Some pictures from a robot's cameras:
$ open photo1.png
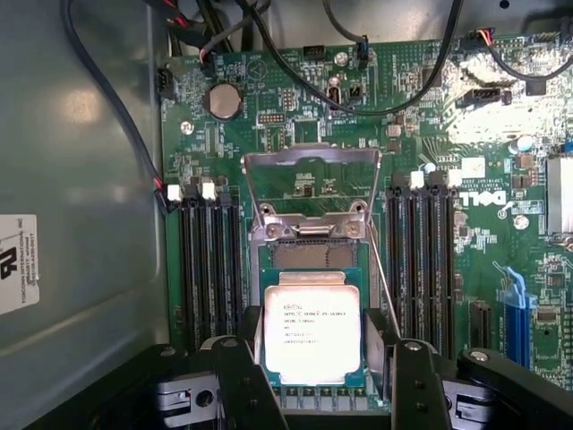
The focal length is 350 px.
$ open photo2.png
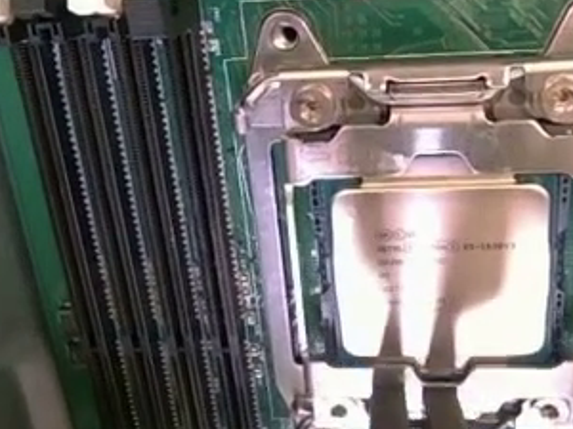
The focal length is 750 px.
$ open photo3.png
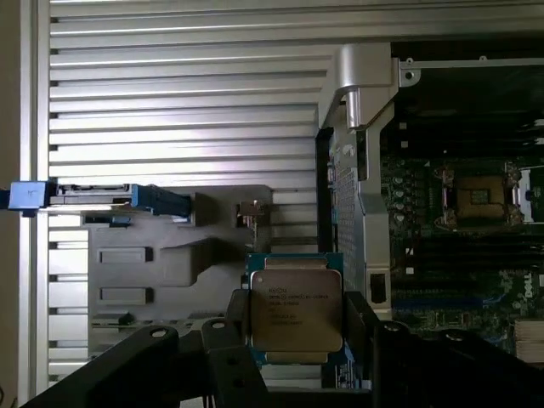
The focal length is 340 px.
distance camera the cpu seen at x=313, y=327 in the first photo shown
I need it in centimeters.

14.3

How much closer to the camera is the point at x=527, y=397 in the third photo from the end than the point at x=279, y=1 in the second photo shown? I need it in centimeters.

5.9

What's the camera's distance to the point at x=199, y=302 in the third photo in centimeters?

38.6

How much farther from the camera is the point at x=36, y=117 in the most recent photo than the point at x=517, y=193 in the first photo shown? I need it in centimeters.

21.3

